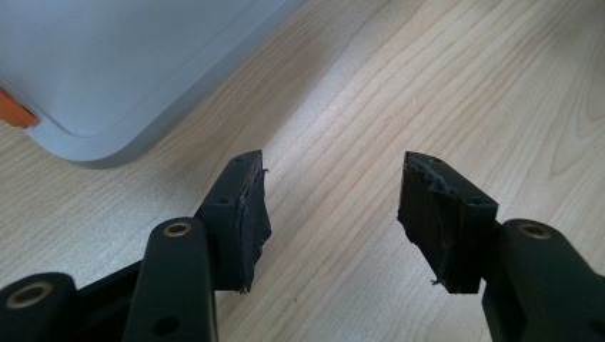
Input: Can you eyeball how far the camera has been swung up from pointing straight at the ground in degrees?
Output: Roughly 16 deg
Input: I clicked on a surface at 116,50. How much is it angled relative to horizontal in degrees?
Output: Roughly 3 deg
